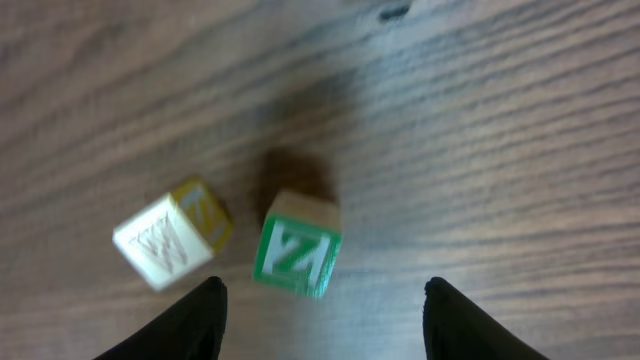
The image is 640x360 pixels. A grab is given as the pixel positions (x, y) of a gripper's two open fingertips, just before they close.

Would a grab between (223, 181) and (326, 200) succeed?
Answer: No

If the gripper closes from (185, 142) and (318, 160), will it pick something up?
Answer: No

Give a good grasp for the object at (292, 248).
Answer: [[245, 216], [357, 249]]

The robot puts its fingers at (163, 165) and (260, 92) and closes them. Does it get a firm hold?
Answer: No

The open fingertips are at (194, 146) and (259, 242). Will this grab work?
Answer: No

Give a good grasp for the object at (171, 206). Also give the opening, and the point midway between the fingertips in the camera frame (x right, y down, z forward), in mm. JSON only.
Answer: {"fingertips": [[132, 153], [247, 281]], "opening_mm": 78, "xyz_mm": [-59, 18, 148]}

